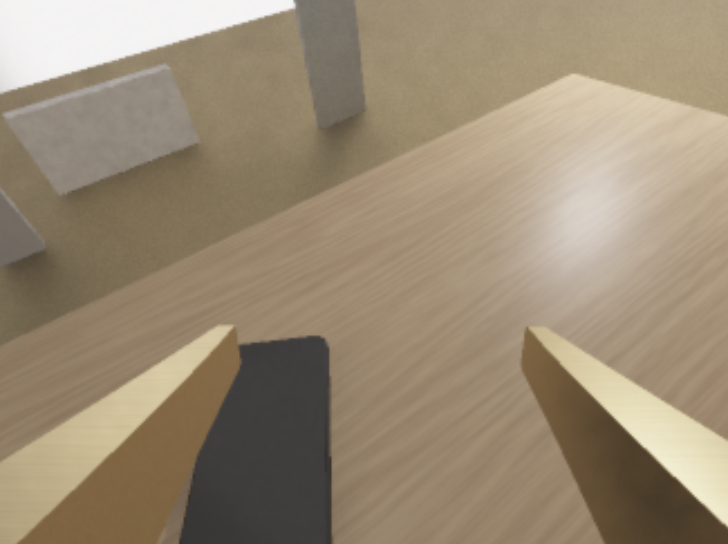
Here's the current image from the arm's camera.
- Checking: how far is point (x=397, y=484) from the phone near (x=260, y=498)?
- Best guess: 70 mm.
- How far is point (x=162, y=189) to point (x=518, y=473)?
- 2309 mm or so.
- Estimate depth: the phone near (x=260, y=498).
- 214 mm, roughly.
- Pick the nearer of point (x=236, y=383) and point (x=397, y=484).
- Point (x=397, y=484) is closer to the camera.
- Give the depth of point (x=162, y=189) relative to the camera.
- Around 2189 mm.
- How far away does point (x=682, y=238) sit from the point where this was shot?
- 327 mm, roughly.
